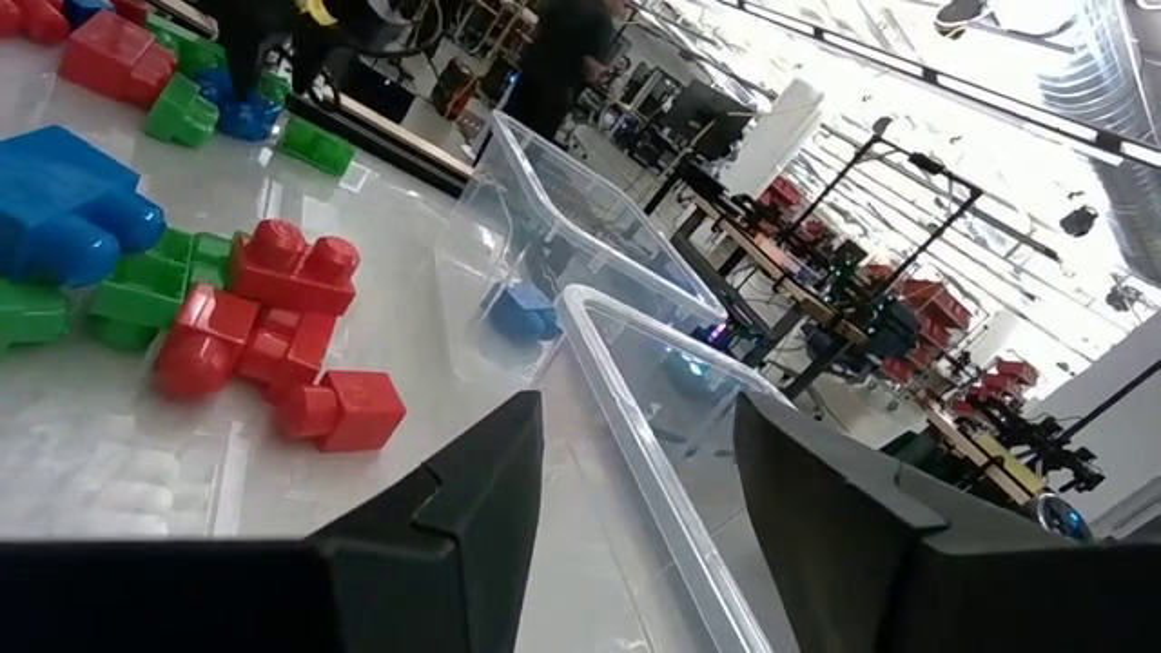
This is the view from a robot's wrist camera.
**Question:** Which horizontal direction in the frame leads the blue block seen at <78, 218> to the red block seen at <292, 274>?
[A] right
[B] left
**Answer:** A

**Question:** In this wrist-camera image, is the green block seen at <309, 142> farther from the camera than the blue block seen at <78, 218> or closer to it?
[A] closer
[B] farther
**Answer:** B

**Question:** With the gripper camera view in mind, would the red block seen at <292, 274> be narrower than 0.06 metres?
[A] Yes
[B] No
**Answer:** A

**Question:** hey, quick one: if someone slid the red block seen at <292, 274> over to the green block seen at <309, 142>, would it be getting closer to the camera or farther from it?
[A] farther
[B] closer
**Answer:** A

**Question:** which way does the green block seen at <309, 142> move in the image to get to the red block seen at <292, 274>, up or down?
[A] down
[B] up
**Answer:** A

**Question:** With the gripper camera fixed, should the green block seen at <309, 142> be shifted right or left to centre it horizontally?
[A] right
[B] left
**Answer:** A

